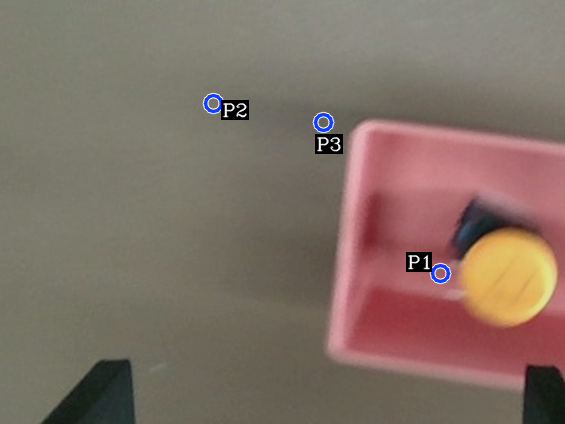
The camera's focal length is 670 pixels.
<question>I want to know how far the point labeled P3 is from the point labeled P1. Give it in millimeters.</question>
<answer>103</answer>
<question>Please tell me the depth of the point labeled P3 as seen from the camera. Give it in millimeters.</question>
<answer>352</answer>
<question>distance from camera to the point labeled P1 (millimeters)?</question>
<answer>358</answer>
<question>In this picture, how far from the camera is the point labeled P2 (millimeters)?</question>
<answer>362</answer>
